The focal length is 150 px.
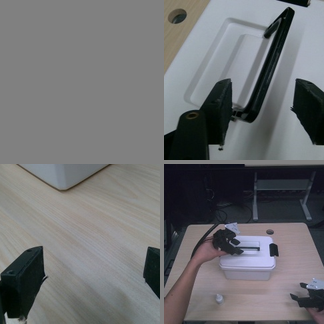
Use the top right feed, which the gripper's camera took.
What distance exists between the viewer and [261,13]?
173mm

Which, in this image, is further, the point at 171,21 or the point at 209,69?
the point at 171,21

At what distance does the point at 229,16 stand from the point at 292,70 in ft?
0.325

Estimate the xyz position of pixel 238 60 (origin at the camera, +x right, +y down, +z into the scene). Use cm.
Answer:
(-0.6, -2.0, 15.6)

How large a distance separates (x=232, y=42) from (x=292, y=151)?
126 millimetres

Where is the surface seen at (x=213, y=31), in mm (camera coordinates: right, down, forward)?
(-35, -57, 171)

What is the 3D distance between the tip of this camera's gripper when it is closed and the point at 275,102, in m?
0.030

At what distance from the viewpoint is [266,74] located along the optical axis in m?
0.091

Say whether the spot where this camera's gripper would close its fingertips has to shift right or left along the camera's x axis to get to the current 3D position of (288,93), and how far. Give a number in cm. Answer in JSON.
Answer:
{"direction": "right", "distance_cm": 2.8}

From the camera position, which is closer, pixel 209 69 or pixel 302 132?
pixel 302 132

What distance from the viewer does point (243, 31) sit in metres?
0.172

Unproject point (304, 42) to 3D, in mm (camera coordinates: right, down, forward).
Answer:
(66, -41, 154)

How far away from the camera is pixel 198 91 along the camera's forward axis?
0.499 ft

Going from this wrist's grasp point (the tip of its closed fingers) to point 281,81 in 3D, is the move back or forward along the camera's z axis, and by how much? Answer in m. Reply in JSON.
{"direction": "forward", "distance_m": 0.029}

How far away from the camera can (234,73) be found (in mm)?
152

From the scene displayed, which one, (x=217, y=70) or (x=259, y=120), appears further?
(x=217, y=70)

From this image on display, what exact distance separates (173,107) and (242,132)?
2.82 inches

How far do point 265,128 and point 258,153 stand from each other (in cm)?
2.1

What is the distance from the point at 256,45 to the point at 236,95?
0.194 feet

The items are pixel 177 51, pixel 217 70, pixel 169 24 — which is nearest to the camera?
pixel 217 70

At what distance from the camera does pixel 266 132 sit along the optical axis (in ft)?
0.418

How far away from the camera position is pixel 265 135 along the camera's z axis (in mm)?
127

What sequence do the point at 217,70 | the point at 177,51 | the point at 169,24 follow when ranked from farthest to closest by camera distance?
the point at 169,24 → the point at 177,51 → the point at 217,70

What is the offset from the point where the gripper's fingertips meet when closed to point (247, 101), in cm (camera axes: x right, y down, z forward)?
(-1.1, 1.2, 2.4)

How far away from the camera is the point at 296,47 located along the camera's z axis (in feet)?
0.501

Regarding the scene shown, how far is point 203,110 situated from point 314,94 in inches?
2.29

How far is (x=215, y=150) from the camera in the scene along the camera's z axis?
12.5 centimetres
